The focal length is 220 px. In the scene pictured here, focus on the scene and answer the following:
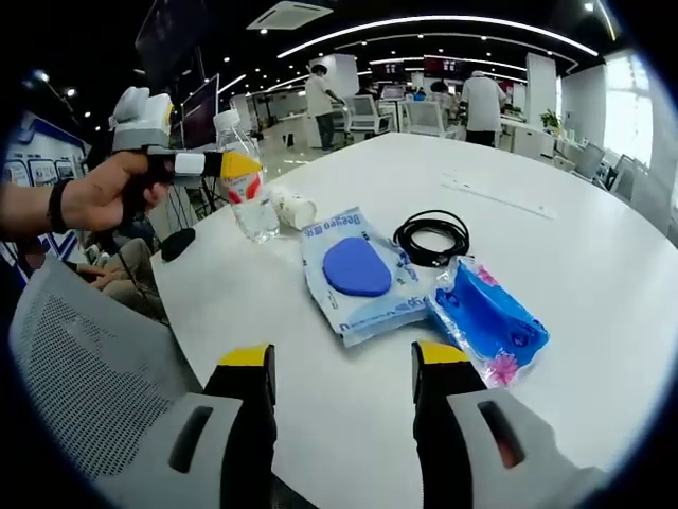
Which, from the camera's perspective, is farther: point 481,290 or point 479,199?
point 479,199

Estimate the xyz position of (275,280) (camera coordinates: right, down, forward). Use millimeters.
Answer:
(-89, 40, 290)

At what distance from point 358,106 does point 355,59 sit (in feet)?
12.066

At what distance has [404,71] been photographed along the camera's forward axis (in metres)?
2.503

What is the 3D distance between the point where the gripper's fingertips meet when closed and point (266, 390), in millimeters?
68

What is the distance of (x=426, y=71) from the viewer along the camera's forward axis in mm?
2168

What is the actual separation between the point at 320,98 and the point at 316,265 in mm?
3389

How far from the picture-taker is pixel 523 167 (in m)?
0.569

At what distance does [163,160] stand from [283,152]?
4716mm

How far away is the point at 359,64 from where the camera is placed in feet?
14.546

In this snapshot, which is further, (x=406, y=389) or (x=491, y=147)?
(x=491, y=147)

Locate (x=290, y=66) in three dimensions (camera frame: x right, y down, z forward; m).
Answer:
(-1.432, -5.115, 4.520)

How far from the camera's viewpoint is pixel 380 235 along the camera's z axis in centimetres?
32.1

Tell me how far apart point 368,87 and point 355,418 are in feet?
11.300

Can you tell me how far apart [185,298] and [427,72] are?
3.441 metres

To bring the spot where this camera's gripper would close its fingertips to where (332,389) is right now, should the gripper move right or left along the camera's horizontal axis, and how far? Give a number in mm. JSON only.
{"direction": "left", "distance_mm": 20}

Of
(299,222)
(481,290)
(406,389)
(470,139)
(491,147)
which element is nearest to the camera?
(406,389)

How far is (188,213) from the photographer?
1436 mm

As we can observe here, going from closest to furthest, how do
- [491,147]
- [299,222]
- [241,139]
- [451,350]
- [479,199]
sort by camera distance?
1. [451,350]
2. [241,139]
3. [299,222]
4. [479,199]
5. [491,147]

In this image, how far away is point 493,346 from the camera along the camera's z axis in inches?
6.21

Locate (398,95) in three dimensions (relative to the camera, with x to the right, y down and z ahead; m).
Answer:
(0.899, -2.476, 2.879)

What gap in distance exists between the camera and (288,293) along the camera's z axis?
10.64 inches

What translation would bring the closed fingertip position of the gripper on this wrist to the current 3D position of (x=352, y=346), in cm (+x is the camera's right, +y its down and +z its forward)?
(-0.2, 3.7, 7.7)

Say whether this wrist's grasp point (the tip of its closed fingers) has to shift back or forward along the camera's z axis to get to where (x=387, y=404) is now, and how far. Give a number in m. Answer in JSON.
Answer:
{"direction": "forward", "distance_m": 0.025}

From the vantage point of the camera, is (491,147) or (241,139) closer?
(241,139)

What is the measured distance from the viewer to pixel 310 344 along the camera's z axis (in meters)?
0.211

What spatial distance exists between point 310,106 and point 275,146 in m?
2.170
